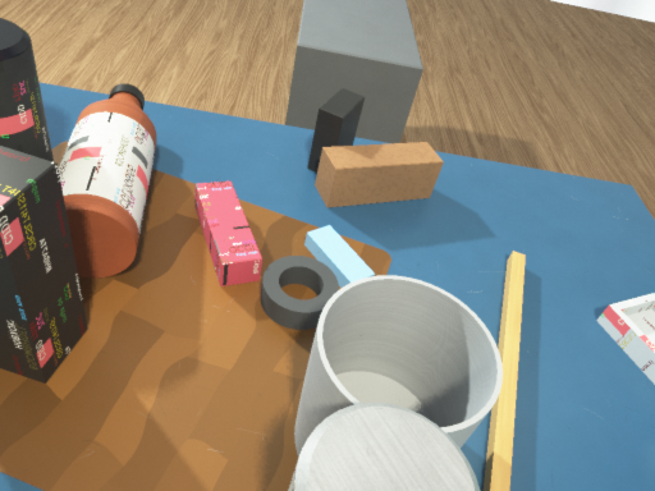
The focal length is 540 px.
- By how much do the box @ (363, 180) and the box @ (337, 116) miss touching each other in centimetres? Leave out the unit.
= 0.9
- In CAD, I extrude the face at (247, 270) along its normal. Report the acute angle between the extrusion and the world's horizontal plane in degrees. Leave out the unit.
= 0
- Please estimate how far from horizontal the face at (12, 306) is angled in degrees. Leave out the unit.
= 90
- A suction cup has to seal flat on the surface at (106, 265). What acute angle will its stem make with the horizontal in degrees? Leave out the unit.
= 0
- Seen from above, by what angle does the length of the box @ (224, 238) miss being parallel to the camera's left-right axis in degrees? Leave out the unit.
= 69
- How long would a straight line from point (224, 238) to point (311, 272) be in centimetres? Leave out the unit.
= 6.8
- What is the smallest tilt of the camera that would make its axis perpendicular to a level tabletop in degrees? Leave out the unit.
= 48
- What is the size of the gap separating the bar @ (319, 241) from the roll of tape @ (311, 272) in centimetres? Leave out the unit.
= 1.0
